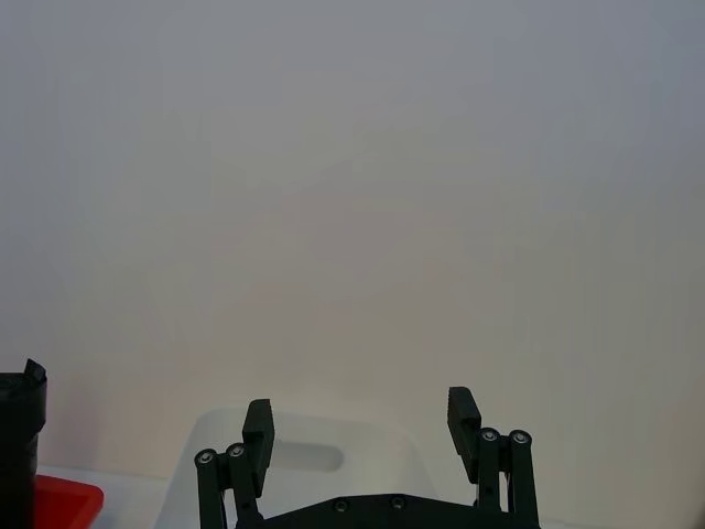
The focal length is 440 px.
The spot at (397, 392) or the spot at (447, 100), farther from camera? The spot at (397, 392)
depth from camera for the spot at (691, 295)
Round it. Approximately 42 cm
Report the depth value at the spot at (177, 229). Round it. Approximately 37 cm
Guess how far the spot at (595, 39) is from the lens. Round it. Approximately 35 cm
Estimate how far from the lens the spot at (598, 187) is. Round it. Approximately 38 cm
